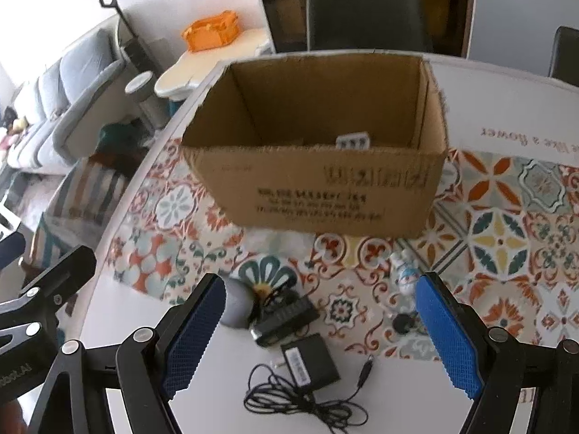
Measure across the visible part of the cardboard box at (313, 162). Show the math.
Real size ≈ 20.1 cm
Opposite edges: (308, 231), (321, 54)
Apparent size = √((321 − 308)² + (231 − 54)²) = 177 px
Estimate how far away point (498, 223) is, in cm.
30.7
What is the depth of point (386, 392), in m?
0.23
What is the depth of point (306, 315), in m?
0.26
